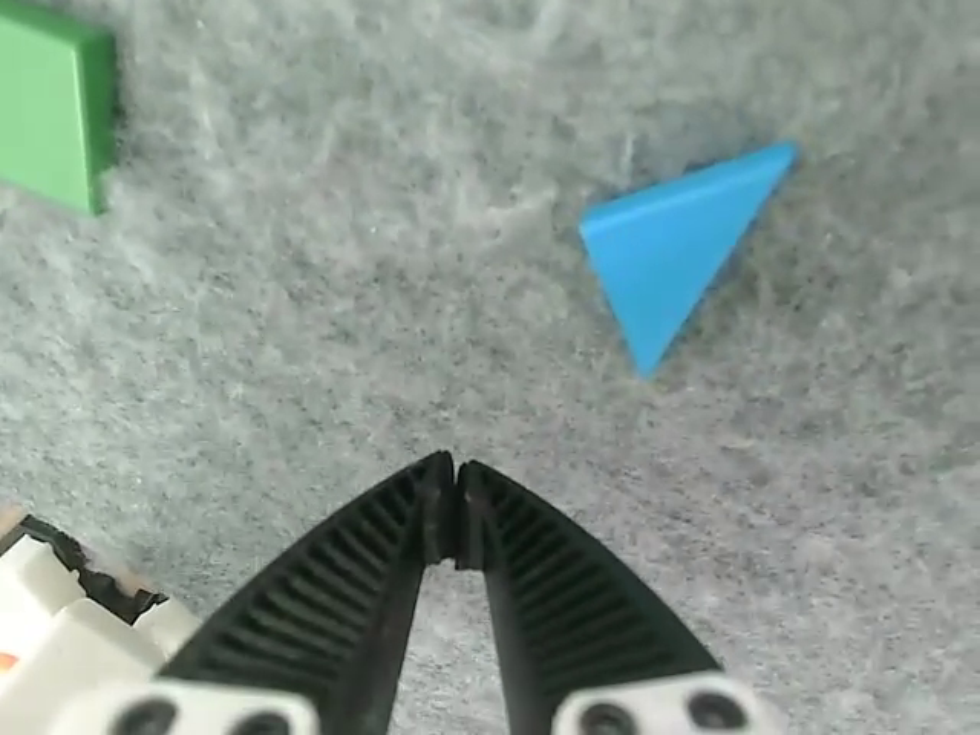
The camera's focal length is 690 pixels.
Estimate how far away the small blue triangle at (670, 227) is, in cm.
12.2
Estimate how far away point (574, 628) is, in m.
0.089
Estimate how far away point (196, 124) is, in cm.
13.7
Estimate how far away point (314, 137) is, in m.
0.133
